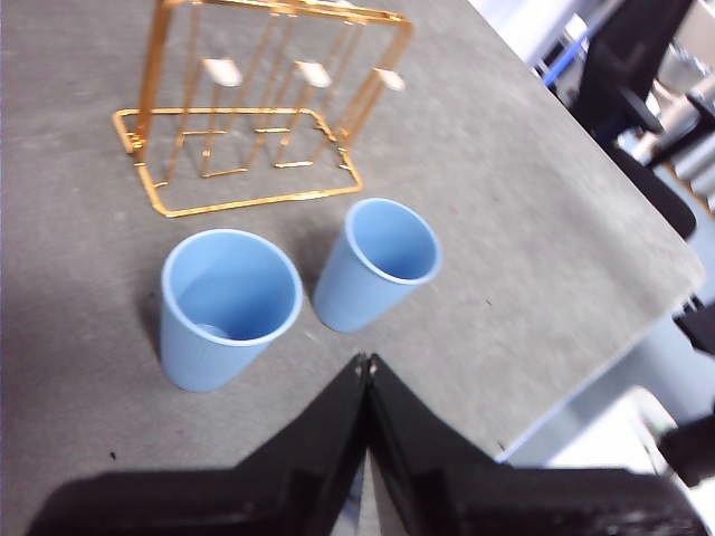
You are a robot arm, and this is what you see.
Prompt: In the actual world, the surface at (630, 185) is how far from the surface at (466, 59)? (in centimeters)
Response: 36.5 centimetres.

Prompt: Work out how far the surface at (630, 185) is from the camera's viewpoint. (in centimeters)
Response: 90.1 centimetres.

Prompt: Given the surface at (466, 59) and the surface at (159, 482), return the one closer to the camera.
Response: The surface at (159, 482).

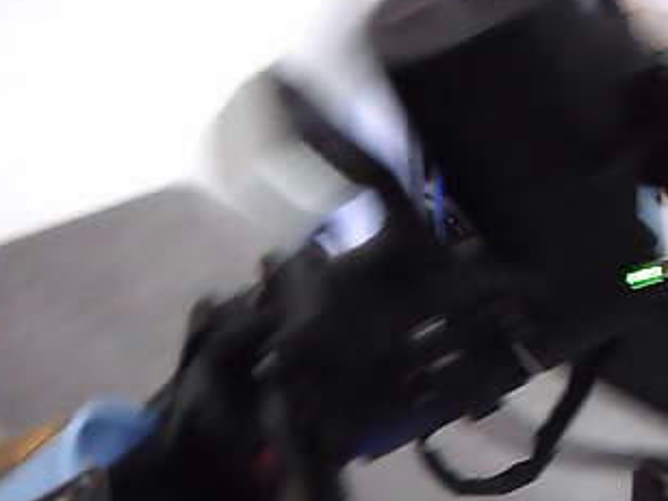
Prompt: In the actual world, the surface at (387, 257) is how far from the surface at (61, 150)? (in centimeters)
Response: 80.7 centimetres.

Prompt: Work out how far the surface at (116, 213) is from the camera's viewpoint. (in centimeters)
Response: 111.4 centimetres.

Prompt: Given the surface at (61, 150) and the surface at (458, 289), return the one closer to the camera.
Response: The surface at (458, 289).

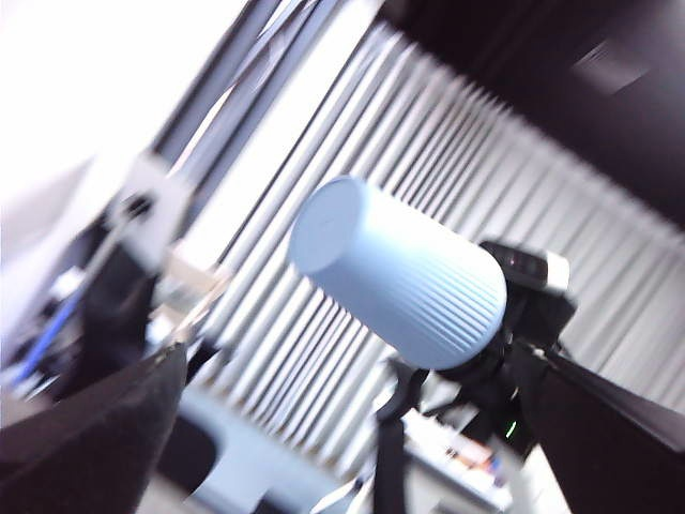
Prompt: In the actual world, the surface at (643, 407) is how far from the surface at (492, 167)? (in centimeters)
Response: 321.0 centimetres.

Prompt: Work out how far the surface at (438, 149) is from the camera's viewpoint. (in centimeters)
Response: 304.8 centimetres.

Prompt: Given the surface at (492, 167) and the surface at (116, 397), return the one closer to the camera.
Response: The surface at (116, 397).

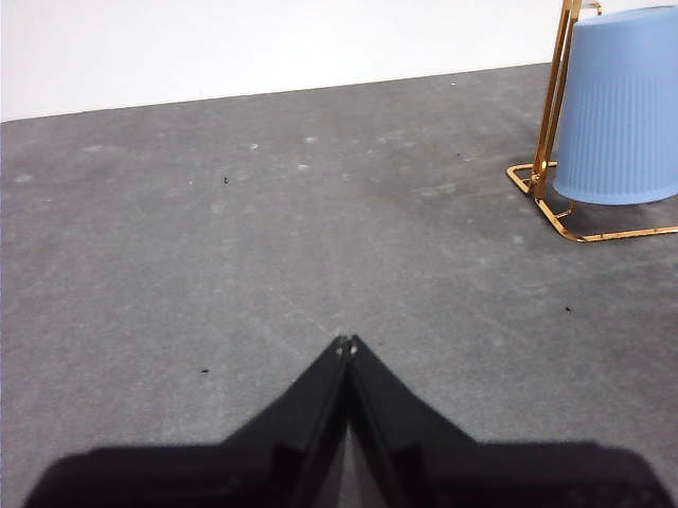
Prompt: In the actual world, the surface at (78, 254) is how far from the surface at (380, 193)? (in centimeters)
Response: 25.1 centimetres.

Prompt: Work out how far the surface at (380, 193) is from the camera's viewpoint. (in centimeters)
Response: 43.2 centimetres.

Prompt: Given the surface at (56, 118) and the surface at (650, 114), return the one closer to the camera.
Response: The surface at (650, 114).

